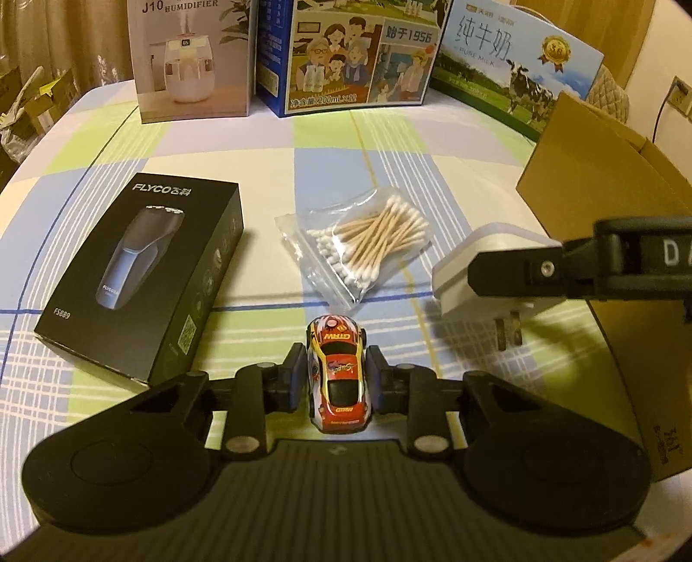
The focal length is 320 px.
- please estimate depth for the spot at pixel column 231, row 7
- Around 21.9 cm
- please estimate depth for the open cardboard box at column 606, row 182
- Around 18.9 cm
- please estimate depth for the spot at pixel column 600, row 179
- Around 19.3 cm
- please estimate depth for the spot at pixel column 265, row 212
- Around 23.4 cm
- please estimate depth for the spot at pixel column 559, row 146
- Around 23.6 cm
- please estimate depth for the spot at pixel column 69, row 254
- Around 18.3 cm
